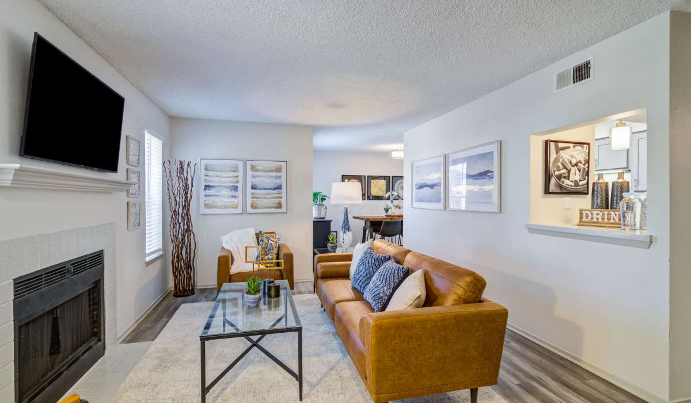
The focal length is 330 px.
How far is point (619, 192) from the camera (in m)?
2.818
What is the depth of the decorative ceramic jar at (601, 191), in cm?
302.7
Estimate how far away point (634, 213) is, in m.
2.410
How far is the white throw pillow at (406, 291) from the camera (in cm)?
226.8
